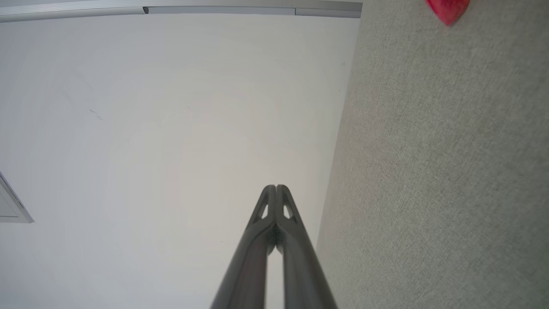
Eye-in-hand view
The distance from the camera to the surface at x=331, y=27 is 50.4 centimetres.
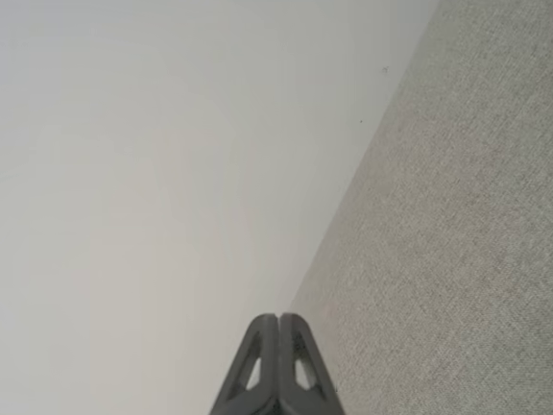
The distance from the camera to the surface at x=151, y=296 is 61.5 centimetres.
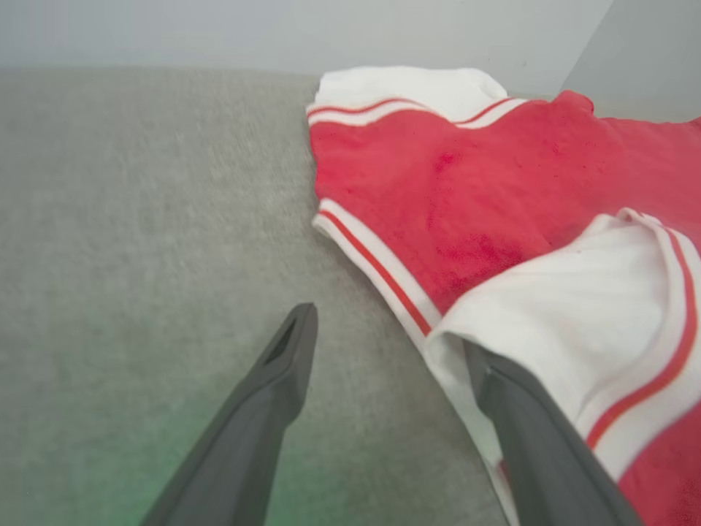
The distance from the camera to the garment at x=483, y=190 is 16.1 centimetres.
